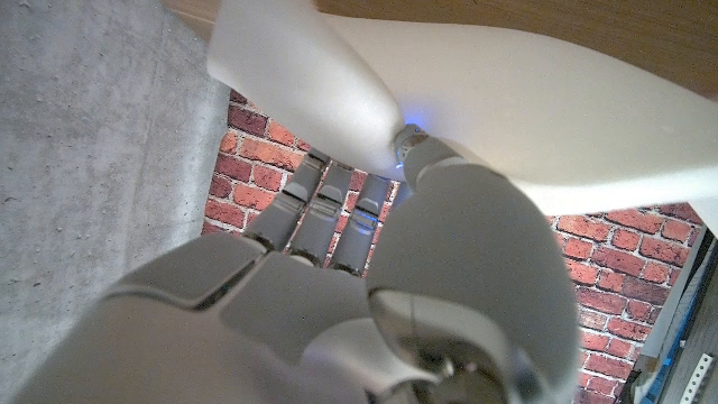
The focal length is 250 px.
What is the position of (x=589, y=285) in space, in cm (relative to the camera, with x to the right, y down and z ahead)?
(76.1, 23.3, 84.3)

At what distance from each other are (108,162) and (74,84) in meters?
0.14

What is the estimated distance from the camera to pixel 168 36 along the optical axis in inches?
23.27

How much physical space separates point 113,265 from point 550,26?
942mm

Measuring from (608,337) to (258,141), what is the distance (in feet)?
4.34

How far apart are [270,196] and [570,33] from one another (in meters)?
0.74

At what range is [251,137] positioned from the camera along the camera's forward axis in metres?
0.76

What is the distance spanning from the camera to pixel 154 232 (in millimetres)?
697

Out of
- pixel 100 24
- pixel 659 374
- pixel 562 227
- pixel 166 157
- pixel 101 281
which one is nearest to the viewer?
pixel 100 24

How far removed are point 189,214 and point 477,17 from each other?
91.7 cm

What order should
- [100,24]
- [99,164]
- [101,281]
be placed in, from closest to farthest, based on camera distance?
[100,24] → [99,164] → [101,281]

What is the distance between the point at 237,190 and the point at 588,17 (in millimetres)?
832

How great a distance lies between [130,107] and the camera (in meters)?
0.54

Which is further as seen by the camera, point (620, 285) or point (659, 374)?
point (659, 374)

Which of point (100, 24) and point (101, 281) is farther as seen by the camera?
point (101, 281)

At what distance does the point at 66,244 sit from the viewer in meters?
0.48

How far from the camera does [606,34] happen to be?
30.6 cm

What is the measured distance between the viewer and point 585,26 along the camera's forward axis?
303 millimetres

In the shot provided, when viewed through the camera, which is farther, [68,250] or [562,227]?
[562,227]

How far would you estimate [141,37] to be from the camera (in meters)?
0.53

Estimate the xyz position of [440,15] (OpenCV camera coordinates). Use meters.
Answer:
(0.106, -0.251, 0.347)

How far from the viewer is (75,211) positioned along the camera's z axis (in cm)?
48.8

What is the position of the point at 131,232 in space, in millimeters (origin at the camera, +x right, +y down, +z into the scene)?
(-580, 51, 625)
